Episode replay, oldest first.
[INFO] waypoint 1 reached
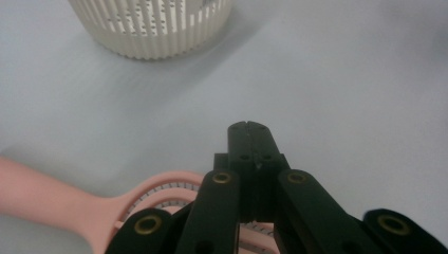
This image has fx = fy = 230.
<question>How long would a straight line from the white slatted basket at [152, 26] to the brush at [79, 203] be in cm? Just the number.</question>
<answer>12.8</answer>
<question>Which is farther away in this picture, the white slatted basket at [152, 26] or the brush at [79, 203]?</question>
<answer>white slatted basket</answer>
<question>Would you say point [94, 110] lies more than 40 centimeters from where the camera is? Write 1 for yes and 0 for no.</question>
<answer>0</answer>
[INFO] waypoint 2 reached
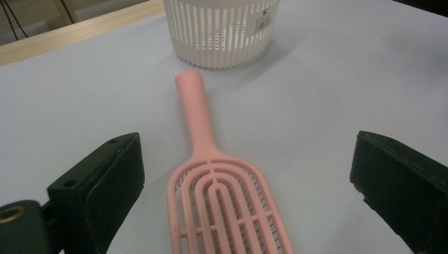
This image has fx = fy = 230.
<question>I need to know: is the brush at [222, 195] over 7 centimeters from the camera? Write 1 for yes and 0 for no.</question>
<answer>1</answer>
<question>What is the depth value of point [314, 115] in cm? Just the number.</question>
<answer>25.9</answer>
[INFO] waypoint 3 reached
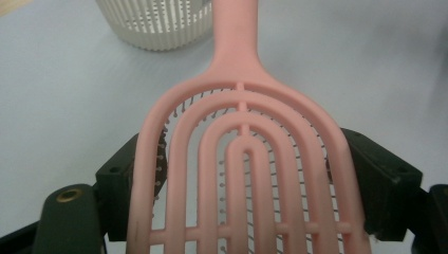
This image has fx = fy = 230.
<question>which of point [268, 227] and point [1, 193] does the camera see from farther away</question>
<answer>point [1, 193]</answer>
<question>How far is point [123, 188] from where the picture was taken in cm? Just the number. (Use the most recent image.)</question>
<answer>6.4</answer>
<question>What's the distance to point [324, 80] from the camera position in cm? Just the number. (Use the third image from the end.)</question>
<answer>21.9</answer>
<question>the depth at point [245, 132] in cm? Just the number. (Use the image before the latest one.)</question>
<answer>24.0</answer>
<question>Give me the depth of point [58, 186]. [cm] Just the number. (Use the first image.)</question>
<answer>13.1</answer>
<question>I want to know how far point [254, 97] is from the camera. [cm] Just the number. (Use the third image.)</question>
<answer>8.0</answer>
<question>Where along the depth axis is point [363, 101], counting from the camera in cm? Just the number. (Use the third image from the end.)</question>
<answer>21.3</answer>
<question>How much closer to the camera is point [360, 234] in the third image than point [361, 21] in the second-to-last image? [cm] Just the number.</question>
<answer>33.4</answer>
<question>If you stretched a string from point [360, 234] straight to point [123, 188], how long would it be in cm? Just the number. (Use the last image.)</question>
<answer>7.1</answer>
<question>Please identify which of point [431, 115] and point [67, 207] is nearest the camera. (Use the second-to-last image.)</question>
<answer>point [67, 207]</answer>
